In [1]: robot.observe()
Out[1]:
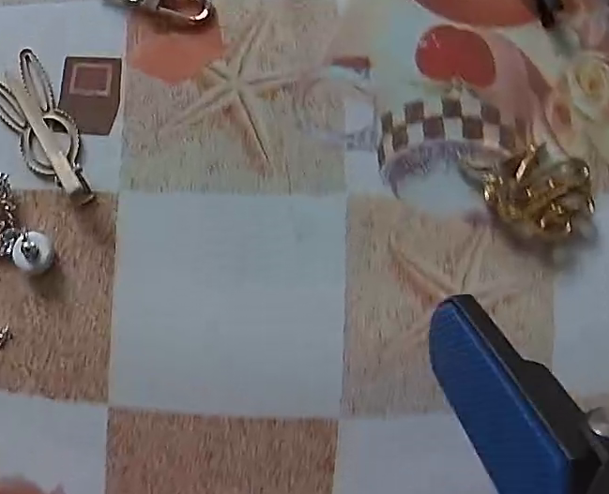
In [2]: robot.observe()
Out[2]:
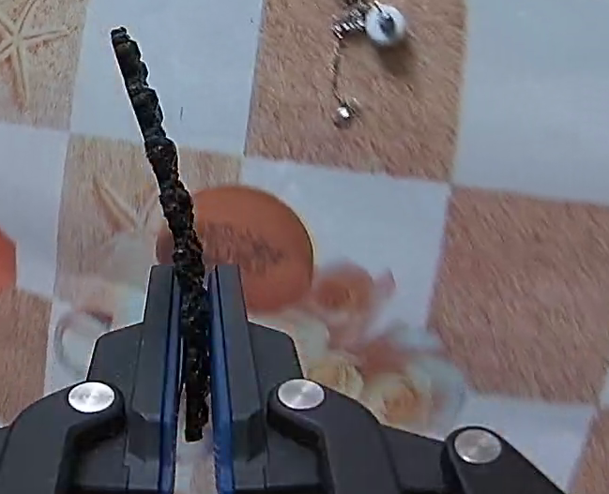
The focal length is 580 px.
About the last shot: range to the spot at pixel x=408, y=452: 8.1 centimetres
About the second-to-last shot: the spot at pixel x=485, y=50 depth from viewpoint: 17.3 centimetres
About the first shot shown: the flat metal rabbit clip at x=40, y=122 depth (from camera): 16.0 centimetres
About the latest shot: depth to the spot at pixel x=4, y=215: 20.4 centimetres
